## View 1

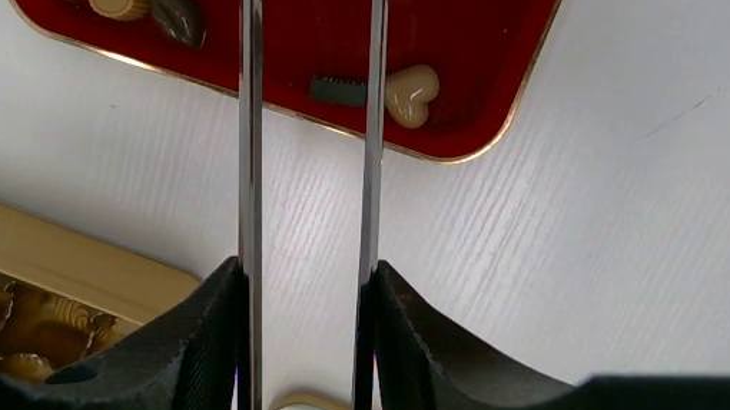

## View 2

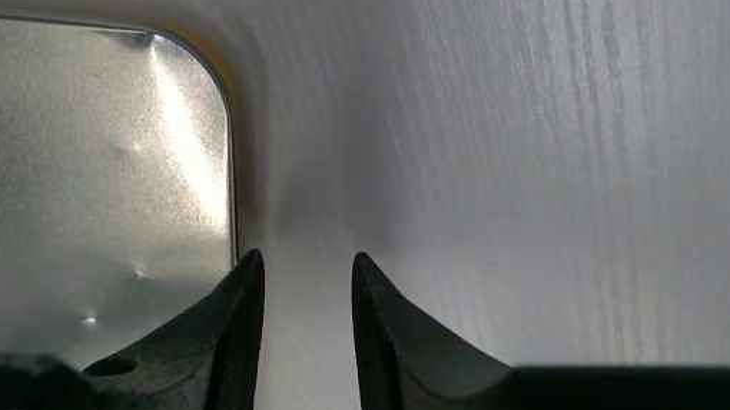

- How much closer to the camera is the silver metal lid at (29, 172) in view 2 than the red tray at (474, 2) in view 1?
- 9.0 centimeters.
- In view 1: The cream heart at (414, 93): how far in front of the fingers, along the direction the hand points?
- 11.8 centimeters.
